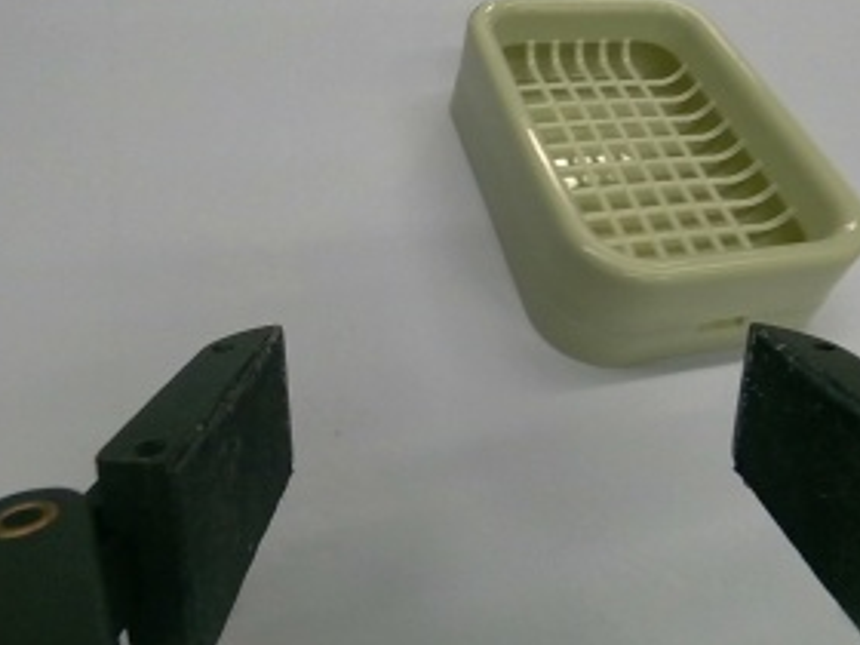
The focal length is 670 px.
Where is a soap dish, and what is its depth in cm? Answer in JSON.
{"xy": [677, 216], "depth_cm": 18.4}
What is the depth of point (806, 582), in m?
0.142
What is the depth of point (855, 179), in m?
0.229
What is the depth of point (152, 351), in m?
0.158
